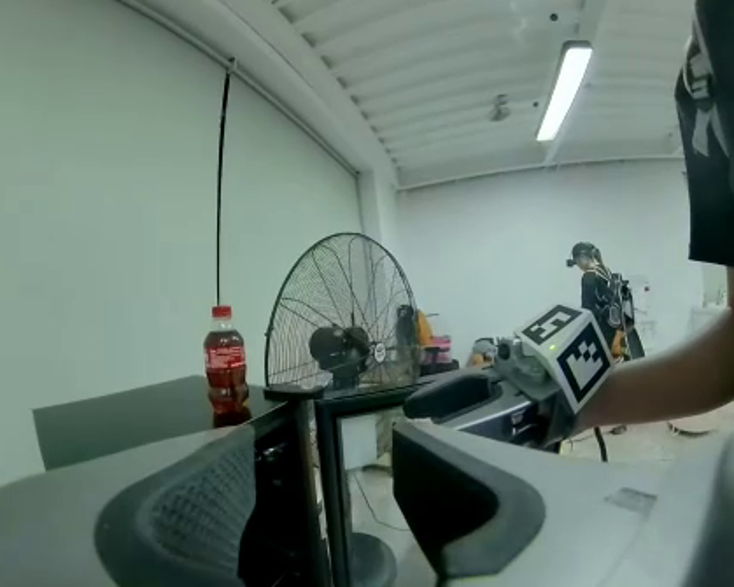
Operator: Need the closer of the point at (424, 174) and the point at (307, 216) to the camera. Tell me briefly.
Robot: Should be the point at (307, 216).
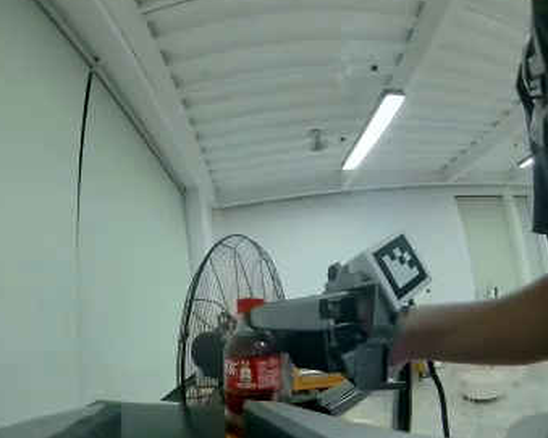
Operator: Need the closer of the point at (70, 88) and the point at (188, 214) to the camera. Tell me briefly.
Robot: Should be the point at (70, 88).
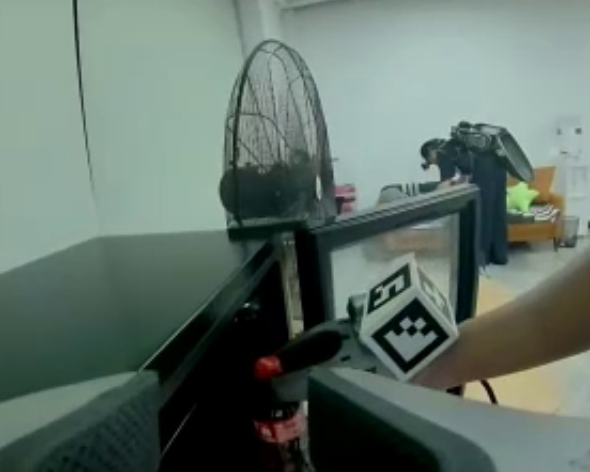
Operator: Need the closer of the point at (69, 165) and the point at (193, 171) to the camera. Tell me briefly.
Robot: Should be the point at (69, 165).
